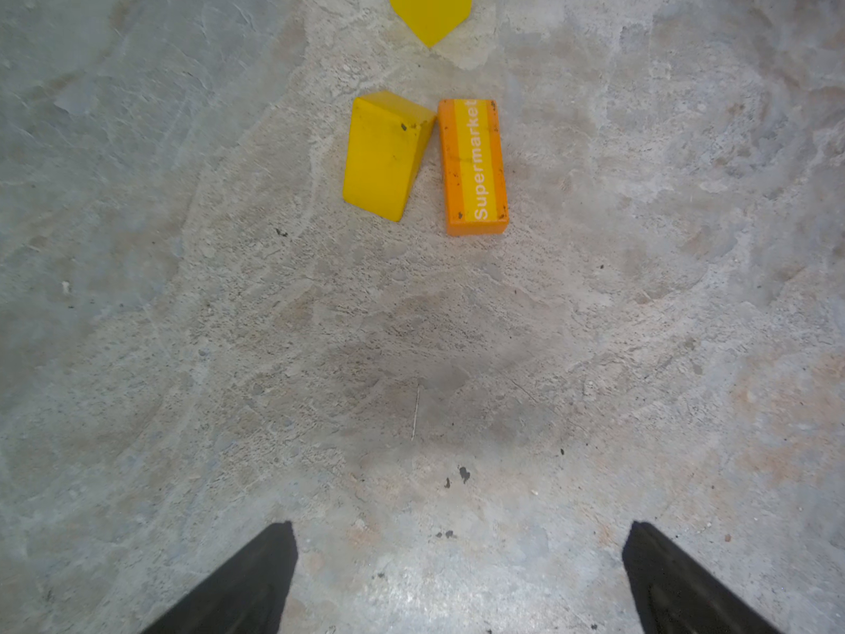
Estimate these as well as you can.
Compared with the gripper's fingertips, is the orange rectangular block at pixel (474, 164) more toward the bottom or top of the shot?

The orange rectangular block at pixel (474, 164) is nearer the top of the shot than the gripper's fingertips.

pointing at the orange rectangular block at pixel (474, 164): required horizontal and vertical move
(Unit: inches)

In its own frame, the gripper should go toward the orange rectangular block at pixel (474, 164) by 0.3 inches right and 3.2 inches up.

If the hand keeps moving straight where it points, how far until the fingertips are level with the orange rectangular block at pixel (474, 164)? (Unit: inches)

The fingertips would come level with the orange rectangular block at pixel (474, 164) after a forward move of 4.8 inches.

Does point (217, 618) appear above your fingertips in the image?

No.

